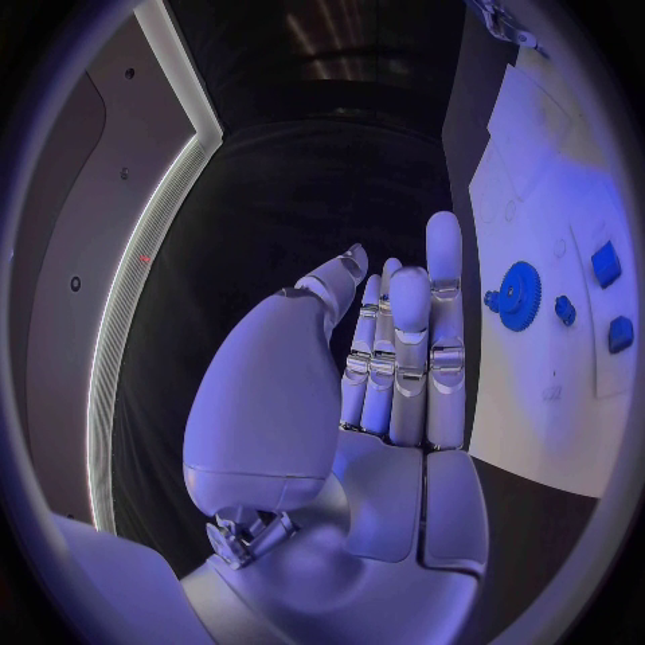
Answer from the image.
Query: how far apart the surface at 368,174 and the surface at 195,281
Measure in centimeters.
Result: 95.1
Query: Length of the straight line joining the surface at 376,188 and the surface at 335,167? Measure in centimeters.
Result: 24.1
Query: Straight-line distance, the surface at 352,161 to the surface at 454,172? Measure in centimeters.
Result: 60.7
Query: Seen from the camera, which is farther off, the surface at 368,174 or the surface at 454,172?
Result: surface at 368,174
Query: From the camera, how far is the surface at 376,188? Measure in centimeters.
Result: 71.6
